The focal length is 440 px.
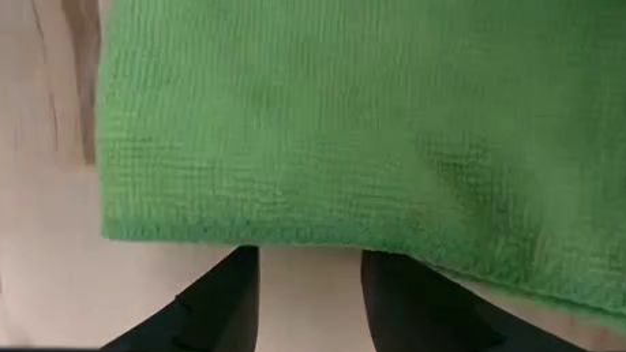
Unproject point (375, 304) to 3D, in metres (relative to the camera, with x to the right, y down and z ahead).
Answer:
(0.014, 0.028, 0.098)

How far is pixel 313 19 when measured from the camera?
10.4cm

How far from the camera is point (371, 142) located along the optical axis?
10.4 centimetres

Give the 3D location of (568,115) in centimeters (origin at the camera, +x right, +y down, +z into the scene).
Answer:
(5.7, -1.4, 10.4)

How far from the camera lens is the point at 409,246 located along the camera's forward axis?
0.337 feet

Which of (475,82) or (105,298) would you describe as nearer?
(475,82)

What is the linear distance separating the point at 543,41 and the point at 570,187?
0.033 m

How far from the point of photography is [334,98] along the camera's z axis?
10.4 centimetres

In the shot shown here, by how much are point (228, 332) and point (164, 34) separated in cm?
7.4

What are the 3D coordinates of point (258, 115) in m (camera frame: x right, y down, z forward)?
(-0.013, -0.014, 0.103)

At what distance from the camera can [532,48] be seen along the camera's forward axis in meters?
0.105

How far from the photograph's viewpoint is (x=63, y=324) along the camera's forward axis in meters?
0.128

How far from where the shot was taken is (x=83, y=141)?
0.404 ft

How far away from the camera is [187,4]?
0.104 m

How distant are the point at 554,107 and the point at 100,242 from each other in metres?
0.124

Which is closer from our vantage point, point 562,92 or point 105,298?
point 562,92

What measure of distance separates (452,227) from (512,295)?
0.023 meters

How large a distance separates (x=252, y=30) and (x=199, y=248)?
0.060 metres

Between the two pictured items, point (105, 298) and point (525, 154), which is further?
point (105, 298)

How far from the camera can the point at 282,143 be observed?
10.2 centimetres

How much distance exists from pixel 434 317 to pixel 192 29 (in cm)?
8.1
